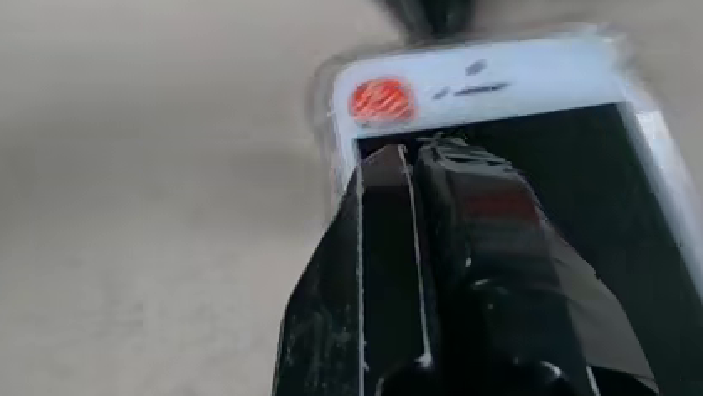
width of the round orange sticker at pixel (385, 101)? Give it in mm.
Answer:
around 11 mm
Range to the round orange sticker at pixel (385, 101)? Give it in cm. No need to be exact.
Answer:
around 12 cm
